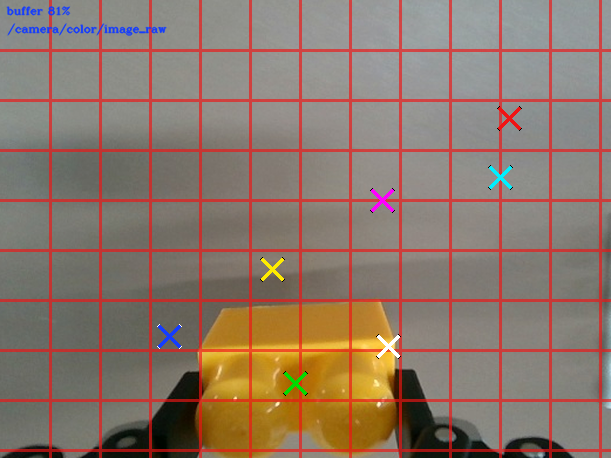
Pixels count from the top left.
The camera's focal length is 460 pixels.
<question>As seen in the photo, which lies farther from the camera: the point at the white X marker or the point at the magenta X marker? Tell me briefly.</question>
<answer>I'd go with the point at the magenta X marker.</answer>
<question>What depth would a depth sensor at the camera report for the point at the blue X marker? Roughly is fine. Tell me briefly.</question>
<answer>Close to 0.24 m.</answer>
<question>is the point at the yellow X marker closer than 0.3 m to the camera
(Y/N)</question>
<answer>Y</answer>
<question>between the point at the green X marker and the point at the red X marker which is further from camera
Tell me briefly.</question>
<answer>The point at the red X marker is the farther one.</answer>
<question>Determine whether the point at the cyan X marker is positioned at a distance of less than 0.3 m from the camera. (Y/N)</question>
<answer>Y</answer>
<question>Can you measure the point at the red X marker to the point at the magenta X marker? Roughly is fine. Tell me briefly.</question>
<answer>I'd say 0.08 m.</answer>
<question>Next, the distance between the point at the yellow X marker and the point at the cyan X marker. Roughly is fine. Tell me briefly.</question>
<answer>Just about 0.13 m.</answer>
